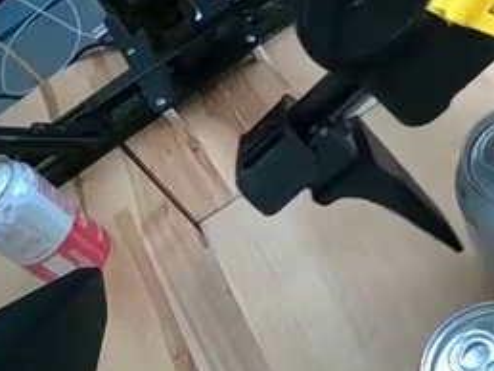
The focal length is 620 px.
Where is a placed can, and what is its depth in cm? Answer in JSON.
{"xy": [10, 207], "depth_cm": 45.2}
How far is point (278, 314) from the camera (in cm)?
39.4
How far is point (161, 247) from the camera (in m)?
0.528
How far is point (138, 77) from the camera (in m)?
0.629
